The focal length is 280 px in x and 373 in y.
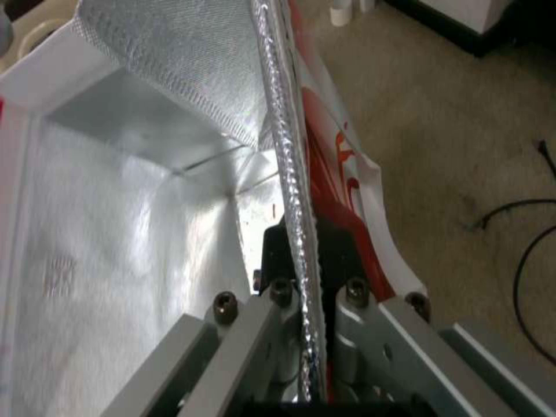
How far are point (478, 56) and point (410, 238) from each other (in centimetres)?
52.5

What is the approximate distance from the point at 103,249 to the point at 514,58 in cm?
104.6

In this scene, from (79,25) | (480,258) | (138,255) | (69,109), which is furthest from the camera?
(480,258)

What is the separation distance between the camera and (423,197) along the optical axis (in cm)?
67.8

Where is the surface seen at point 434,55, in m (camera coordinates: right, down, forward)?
(0.492, -0.362, 0.877)

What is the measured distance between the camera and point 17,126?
7.16 inches

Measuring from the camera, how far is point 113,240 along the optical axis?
0.746ft

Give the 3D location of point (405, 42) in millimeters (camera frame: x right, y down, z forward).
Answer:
(428, -418, 937)

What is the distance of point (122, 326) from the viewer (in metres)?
0.223

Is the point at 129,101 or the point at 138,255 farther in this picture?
the point at 138,255

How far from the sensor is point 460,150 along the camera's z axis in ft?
2.327

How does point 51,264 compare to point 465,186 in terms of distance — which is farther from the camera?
point 465,186

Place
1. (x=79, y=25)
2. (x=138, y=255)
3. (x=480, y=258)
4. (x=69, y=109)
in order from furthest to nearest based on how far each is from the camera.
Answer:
(x=480, y=258) > (x=138, y=255) > (x=69, y=109) > (x=79, y=25)

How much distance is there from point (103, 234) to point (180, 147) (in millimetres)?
80

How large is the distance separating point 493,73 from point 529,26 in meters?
0.115

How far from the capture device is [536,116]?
2.279 ft

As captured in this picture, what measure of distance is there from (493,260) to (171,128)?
64.8cm

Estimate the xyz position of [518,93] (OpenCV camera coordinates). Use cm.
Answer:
(64.0, -22.9, 73.8)

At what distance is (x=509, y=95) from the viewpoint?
29.20 inches

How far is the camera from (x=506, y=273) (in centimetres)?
55.6

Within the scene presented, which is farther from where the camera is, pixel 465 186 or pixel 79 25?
pixel 465 186

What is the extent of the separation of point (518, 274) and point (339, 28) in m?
0.850

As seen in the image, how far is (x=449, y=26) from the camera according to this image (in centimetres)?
86.9
